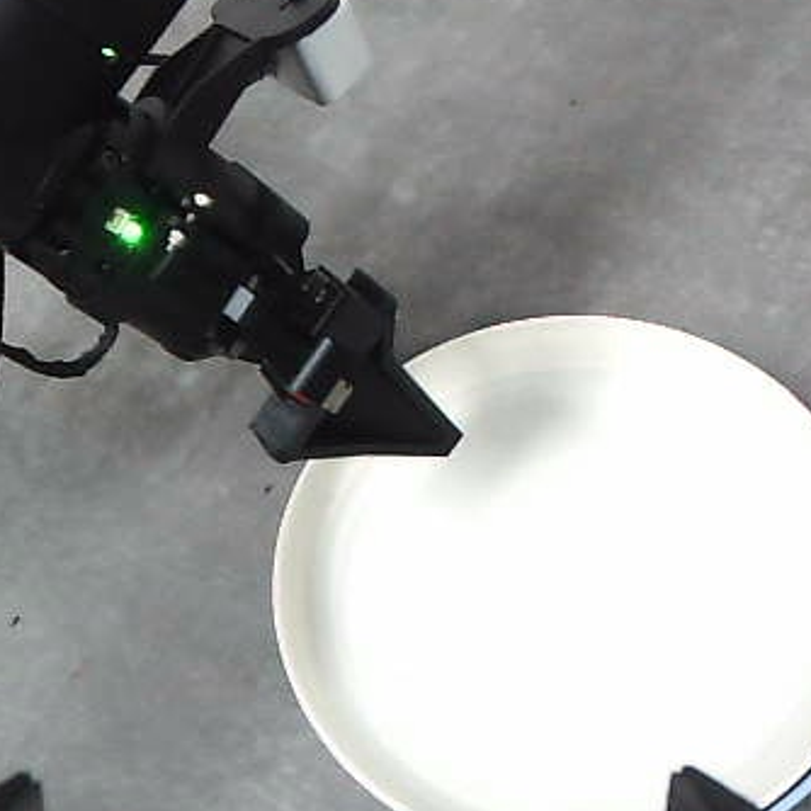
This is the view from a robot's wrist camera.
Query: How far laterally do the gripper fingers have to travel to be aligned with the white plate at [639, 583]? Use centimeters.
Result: 10.2 centimetres right
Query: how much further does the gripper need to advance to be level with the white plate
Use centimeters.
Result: Approx. 25.7 centimetres
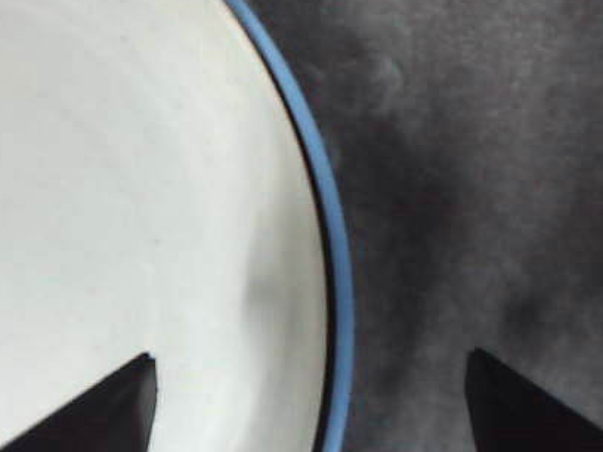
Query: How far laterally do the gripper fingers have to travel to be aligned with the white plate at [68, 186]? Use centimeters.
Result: 5.8 centimetres left
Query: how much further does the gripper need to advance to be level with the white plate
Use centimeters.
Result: Approx. 4.8 centimetres
